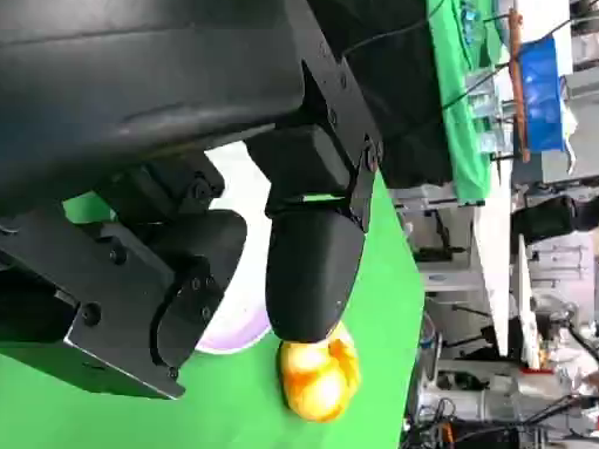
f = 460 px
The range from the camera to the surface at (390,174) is 112.0 cm.
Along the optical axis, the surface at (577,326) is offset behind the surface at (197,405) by 280.6 cm.
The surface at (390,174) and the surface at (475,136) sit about 21.2 cm from each other.
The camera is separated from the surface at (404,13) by 84.0 cm.
